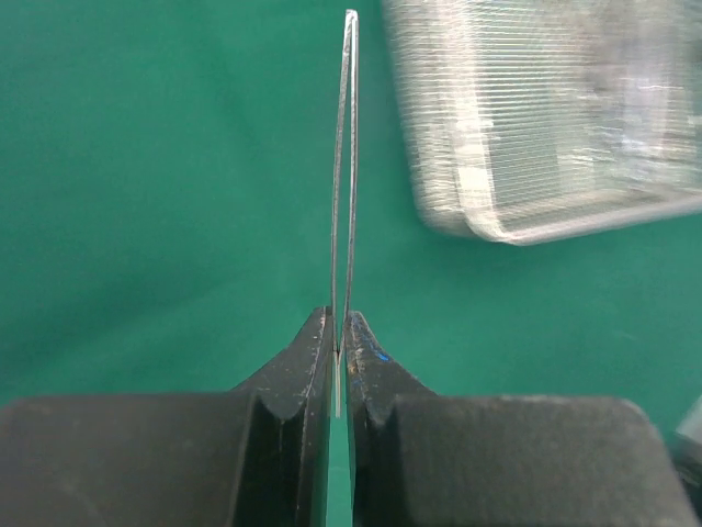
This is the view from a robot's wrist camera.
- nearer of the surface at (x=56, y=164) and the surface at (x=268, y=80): the surface at (x=56, y=164)
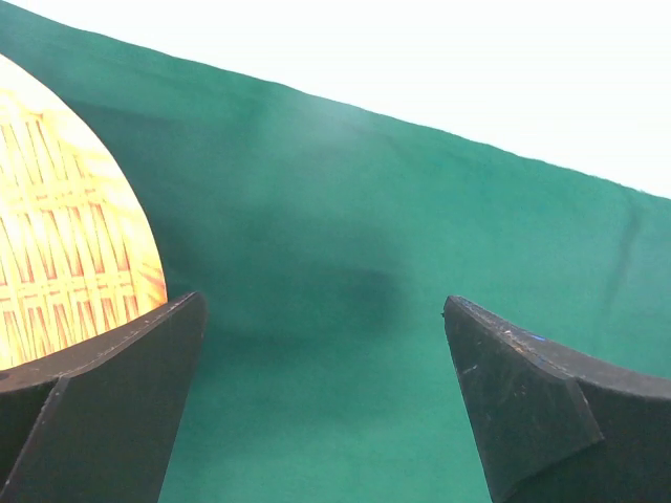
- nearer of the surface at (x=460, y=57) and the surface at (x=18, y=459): the surface at (x=18, y=459)
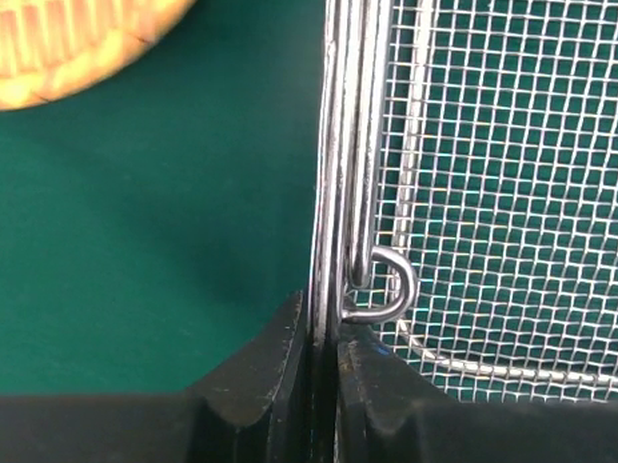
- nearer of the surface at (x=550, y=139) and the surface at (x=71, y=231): the surface at (x=550, y=139)
